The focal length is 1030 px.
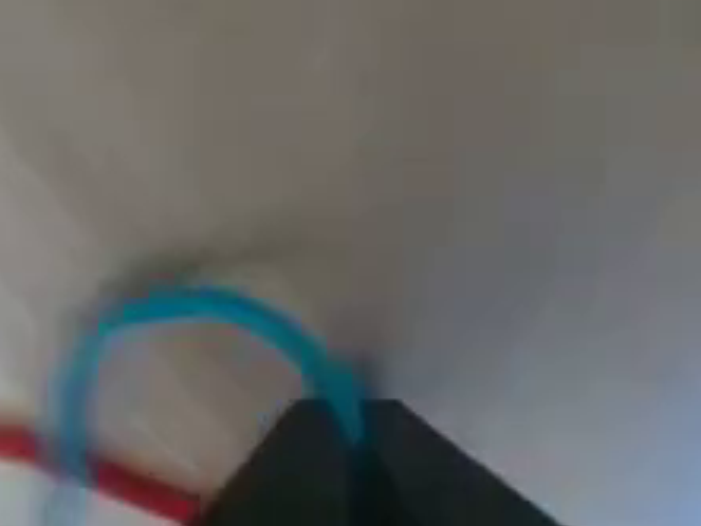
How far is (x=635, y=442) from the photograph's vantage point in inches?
4.56

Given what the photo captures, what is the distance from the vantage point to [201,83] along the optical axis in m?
0.080

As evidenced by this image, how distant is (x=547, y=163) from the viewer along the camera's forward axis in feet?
0.288

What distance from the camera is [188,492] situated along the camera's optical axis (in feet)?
0.389

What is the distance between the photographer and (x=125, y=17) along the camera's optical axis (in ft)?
0.248

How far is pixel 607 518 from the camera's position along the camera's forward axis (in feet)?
0.414

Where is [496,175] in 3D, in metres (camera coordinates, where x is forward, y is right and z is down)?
(0.088, 0.012, -0.007)

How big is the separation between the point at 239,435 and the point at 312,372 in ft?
0.049

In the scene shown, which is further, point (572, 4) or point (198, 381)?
point (198, 381)

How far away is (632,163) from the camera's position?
0.088 metres

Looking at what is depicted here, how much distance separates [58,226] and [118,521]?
0.157 ft

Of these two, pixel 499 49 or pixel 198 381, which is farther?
pixel 198 381

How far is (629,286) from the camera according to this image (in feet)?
0.324

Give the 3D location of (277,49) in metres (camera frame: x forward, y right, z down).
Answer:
(0.078, -0.006, -0.016)

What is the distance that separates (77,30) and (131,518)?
0.067m

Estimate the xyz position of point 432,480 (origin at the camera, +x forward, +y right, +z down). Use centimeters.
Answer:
(8.6, 0.6, 1.8)

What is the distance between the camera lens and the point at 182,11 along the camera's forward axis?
7.6cm

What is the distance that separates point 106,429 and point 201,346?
0.017m

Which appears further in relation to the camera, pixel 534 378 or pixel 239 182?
pixel 534 378

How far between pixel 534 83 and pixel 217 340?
0.130 feet
